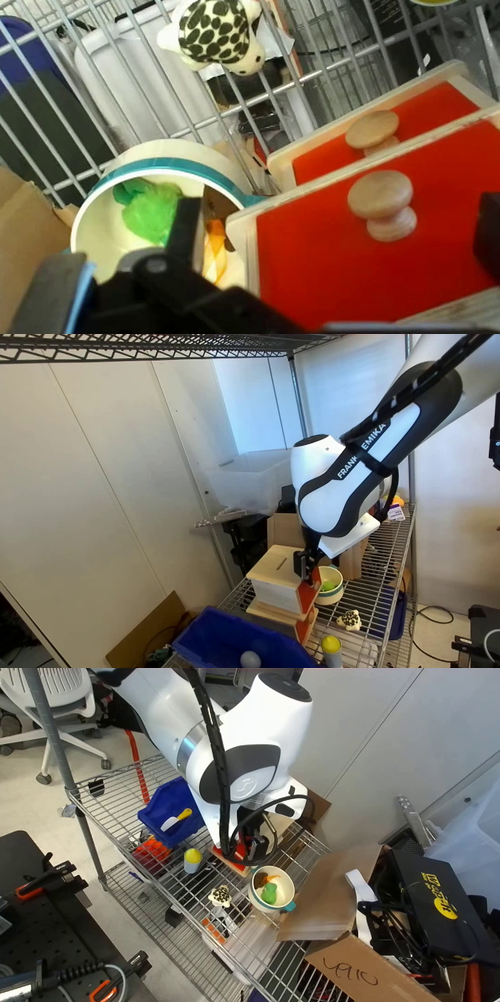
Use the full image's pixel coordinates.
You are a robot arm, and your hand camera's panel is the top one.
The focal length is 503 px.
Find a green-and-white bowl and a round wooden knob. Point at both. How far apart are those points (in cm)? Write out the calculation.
Green-and-white bowl: at (182, 155), depth ≈ 32.9 cm
Round wooden knob: at (381, 195), depth ≈ 20.3 cm
Difference in the image plane ≈ 9.9 cm
Depth difference = 32.9 − 20.3 = 12.6 cm
Straight-line distance = √(difference in the image plane² + depth difference²) = √(9.9² + 12.6²) = 16.0 cm
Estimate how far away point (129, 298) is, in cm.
11.2
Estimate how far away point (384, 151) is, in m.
0.254
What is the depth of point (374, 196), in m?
0.204
